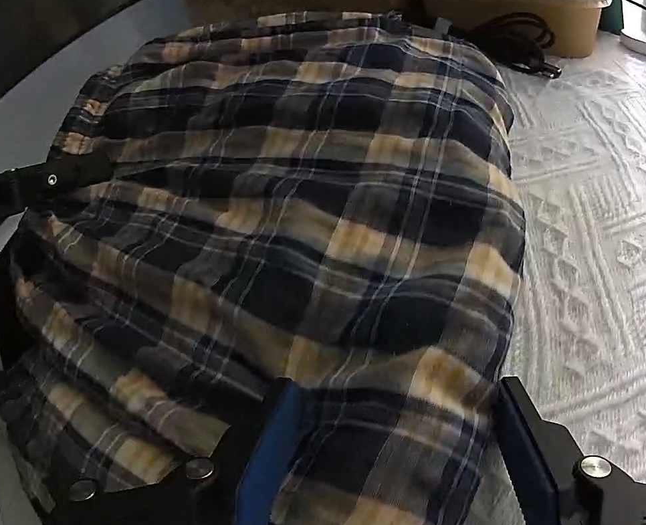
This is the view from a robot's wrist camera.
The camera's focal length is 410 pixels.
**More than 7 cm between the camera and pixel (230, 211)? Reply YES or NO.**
YES

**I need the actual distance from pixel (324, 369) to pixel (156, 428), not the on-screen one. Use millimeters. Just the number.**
55

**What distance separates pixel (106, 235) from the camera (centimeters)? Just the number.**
15.8

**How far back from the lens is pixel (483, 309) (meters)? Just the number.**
0.107

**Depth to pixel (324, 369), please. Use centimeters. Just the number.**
11.1

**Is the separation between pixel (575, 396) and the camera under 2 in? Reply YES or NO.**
NO

